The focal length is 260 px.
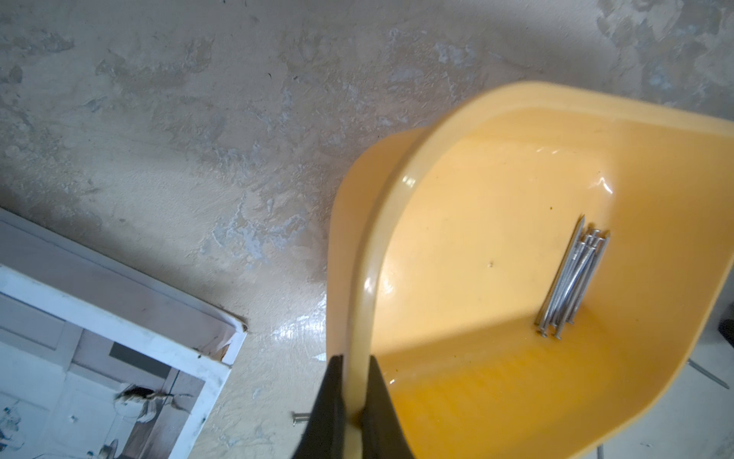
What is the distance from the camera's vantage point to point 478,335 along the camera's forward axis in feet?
0.646

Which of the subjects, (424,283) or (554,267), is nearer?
(424,283)

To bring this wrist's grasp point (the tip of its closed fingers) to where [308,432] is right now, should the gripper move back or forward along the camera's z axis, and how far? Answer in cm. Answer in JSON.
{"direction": "back", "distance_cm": 3.3}

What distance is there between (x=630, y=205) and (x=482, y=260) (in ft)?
0.412

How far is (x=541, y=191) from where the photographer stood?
18.3 centimetres

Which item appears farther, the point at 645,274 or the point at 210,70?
the point at 645,274

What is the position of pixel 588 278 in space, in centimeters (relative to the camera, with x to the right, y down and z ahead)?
(18.9, 4.2, 21.0)

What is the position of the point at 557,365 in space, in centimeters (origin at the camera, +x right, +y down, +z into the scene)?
(14.8, 9.9, 19.0)

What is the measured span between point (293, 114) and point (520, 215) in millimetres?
172

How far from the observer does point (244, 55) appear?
0.541 feet

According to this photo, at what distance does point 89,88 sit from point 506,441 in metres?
0.317

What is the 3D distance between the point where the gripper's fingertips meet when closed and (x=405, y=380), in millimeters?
96

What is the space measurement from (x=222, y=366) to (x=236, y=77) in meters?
0.168

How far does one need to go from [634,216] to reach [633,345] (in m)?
0.089

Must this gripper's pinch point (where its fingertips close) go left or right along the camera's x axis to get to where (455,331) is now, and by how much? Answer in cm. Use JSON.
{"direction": "right", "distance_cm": 7.2}

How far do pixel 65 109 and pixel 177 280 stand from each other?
120 millimetres

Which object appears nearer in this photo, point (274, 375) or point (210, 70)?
point (210, 70)

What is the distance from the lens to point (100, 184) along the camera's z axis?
0.168 m

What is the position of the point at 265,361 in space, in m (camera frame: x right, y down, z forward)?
(-0.072, 0.101, 0.200)

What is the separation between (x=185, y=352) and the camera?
148 mm

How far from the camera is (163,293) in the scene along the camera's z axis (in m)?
0.180

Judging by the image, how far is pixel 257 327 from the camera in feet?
0.640

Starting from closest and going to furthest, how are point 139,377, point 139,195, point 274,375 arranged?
point 139,377, point 139,195, point 274,375

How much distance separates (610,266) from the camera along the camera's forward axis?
206 mm

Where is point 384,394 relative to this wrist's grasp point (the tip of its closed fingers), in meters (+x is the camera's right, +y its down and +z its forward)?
(0.007, -0.005, -0.022)

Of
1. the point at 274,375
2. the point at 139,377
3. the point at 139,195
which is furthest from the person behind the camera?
the point at 274,375

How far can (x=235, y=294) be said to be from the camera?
18.9cm
